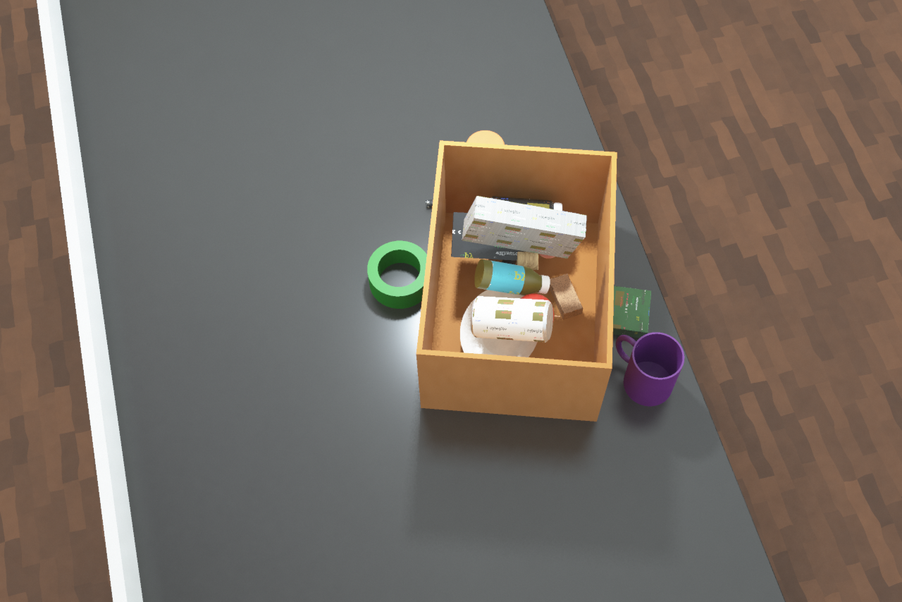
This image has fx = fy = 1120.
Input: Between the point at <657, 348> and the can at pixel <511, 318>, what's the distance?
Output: about 0.30 meters
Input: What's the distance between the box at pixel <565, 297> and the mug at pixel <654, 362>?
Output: about 0.19 meters
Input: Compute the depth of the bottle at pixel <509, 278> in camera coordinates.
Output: about 1.82 meters
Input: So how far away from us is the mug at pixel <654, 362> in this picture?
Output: about 1.95 meters
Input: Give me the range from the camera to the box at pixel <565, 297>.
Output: about 1.99 meters
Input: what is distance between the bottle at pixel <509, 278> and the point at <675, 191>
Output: about 1.22 meters
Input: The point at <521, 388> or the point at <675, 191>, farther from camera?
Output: the point at <675, 191>
